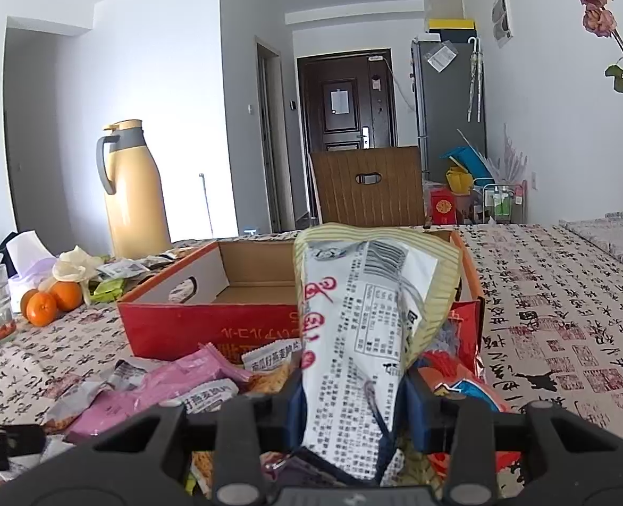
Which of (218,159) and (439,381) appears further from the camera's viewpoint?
(218,159)

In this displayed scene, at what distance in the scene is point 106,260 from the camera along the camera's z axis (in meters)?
0.712

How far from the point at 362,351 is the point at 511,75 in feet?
8.196

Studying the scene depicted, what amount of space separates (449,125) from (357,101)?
6.579 feet

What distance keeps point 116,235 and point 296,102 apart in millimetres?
4264

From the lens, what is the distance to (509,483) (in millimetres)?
174

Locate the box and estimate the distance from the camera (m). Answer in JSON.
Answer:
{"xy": [206, 311], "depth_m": 0.319}

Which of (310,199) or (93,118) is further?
(310,199)

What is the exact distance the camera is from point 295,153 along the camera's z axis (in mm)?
4607

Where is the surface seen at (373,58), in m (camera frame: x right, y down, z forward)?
(0.713, -2.441, 4.468)

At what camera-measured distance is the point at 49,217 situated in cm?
340.3

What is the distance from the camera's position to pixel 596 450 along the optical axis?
0.057m

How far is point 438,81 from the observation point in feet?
9.409

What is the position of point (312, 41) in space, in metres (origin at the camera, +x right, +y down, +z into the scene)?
(-0.054, -2.685, 4.522)

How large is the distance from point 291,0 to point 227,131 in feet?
7.102

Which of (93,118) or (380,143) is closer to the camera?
(93,118)

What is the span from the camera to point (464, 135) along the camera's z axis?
9.656 feet

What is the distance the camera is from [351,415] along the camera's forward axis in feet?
0.330
